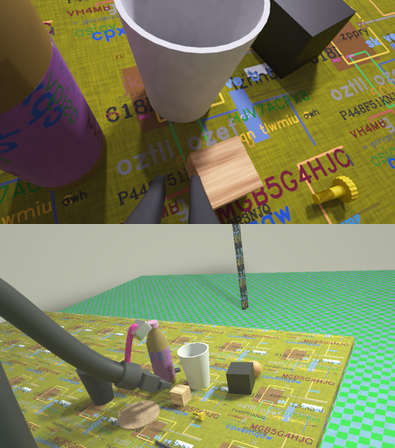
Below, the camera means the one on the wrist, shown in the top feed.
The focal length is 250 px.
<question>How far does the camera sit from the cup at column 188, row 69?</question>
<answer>About 128 mm</answer>
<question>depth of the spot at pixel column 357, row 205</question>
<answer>About 199 mm</answer>
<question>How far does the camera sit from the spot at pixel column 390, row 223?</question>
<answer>About 195 mm</answer>
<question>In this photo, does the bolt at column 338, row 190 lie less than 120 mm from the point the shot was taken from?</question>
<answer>No</answer>
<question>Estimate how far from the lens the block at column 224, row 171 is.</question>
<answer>About 160 mm</answer>
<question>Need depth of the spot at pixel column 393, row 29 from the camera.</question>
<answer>About 298 mm</answer>
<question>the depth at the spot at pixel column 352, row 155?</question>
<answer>About 218 mm</answer>
